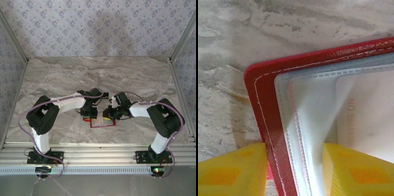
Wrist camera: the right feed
Which way is the holder near (257, 91) from the fingertips, left or right, and how far (mm)? Reply in plain English. Relative to the jaws, the side-to-side position of the holder near (257, 91) is 14 mm to the left.
Where does the holder near (257, 91) lie vertically with respect to the gripper's line of approach, according to the wrist camera (mm)? Reply in plain English. For the arm to point straight at the holder near (257, 91), its up/down shift in the gripper's own frame is 31 mm up.
